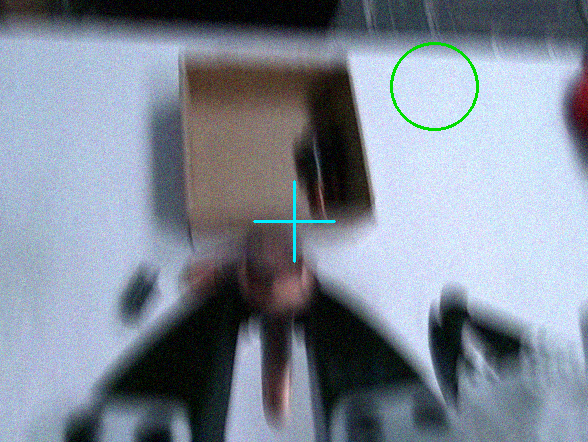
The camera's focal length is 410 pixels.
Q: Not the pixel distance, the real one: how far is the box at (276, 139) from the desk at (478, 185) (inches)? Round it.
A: 8 inches
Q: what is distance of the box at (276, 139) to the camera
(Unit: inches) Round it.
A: 16 inches
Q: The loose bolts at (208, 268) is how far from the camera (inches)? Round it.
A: 14 inches
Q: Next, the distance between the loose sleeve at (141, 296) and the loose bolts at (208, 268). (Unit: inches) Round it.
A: 2 inches
